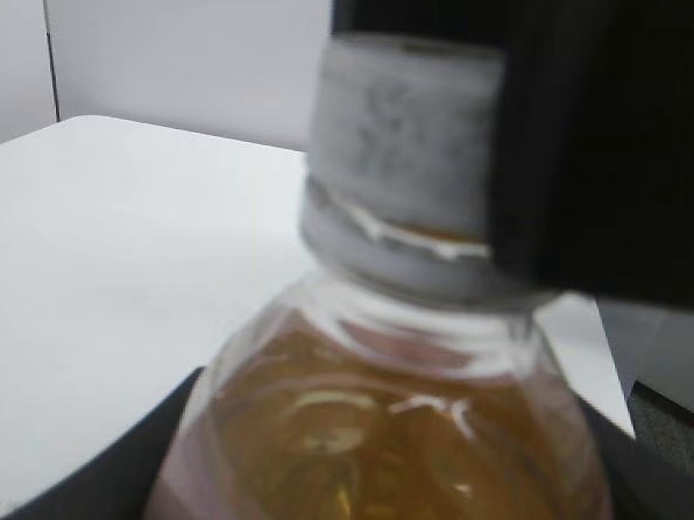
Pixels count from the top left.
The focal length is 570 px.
At what distance from the camera does point (4, 169) appear? A rough figure will do. -> 0.53 metres
Depth order question: does point (198, 297) come after point (104, 47) going away from the camera? -> no
Find which of point (155, 91) and point (84, 379) lies farther from the camera. -> point (155, 91)
Could you tell me how far apart point (14, 122) and point (84, 379) really are? A rough figure will do. -> 0.48 metres
Say whether point (14, 122) is located less than 1 metre from the camera that shot this. -> yes
What's the distance from my viewpoint to point (105, 44)? A rough figure will do. -> 0.64 metres
